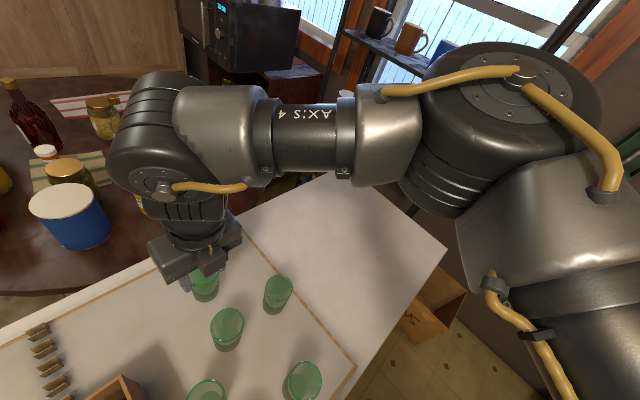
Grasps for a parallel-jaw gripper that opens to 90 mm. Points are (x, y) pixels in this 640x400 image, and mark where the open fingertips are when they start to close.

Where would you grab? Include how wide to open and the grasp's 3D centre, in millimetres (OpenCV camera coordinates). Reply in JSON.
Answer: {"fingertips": [[258, 294], [289, 313]], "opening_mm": 67, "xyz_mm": [-85, 190, 445]}

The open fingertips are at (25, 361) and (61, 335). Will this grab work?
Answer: Yes

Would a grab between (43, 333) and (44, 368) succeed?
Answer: No

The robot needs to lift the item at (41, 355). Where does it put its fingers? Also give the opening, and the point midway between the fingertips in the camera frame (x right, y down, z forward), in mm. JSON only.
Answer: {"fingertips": [[11, 364], [75, 335]], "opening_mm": 68, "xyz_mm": [-409, 222, 362]}

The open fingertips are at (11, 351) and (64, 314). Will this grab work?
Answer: Yes

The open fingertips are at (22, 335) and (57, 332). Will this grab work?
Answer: Yes

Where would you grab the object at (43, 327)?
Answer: [[23, 334], [56, 331]]

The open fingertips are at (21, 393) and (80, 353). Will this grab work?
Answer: Yes

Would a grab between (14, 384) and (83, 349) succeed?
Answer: Yes

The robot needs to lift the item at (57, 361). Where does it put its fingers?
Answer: [[27, 392], [72, 344]]

